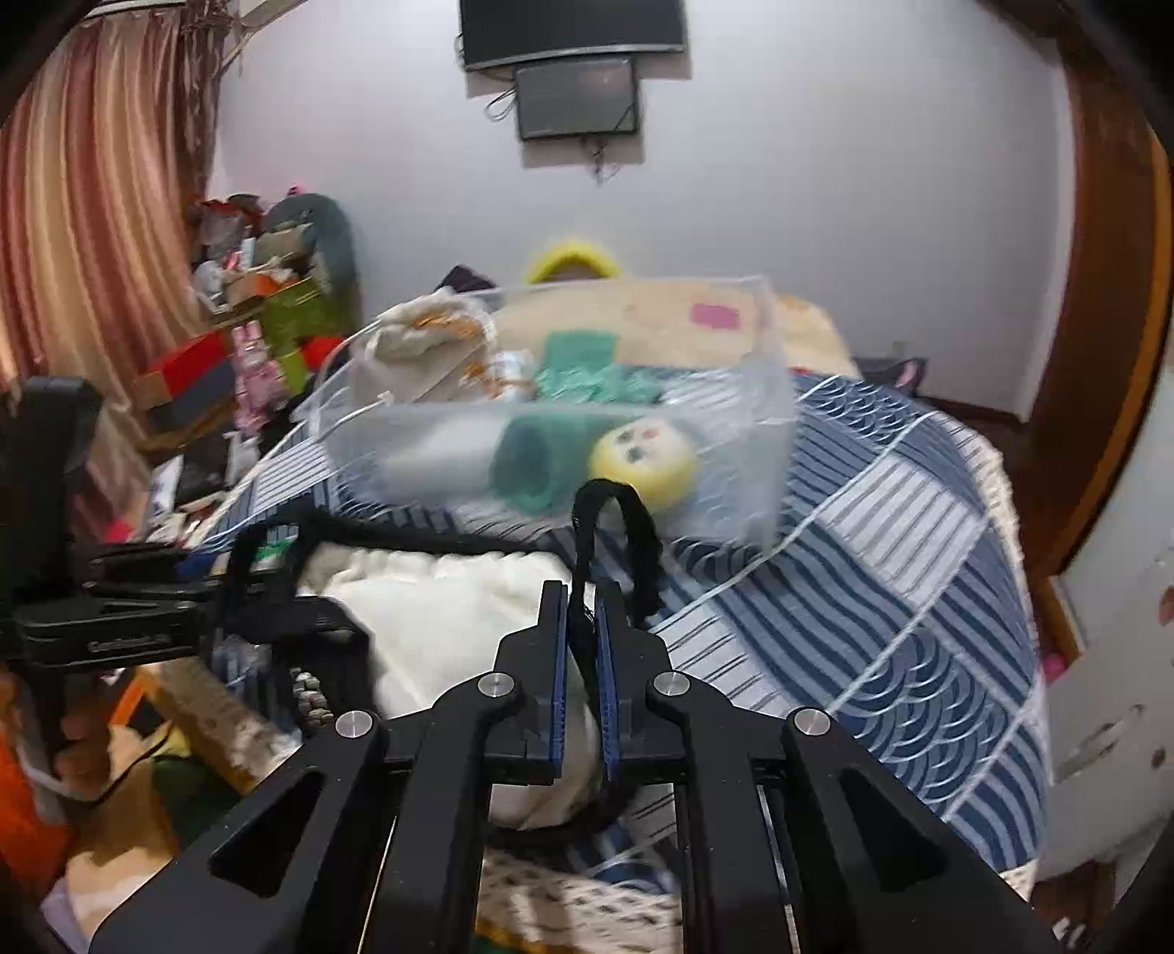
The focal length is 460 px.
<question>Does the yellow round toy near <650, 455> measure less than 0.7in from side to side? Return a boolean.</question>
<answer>false</answer>
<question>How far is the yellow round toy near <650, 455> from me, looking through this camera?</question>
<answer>6.9in</answer>
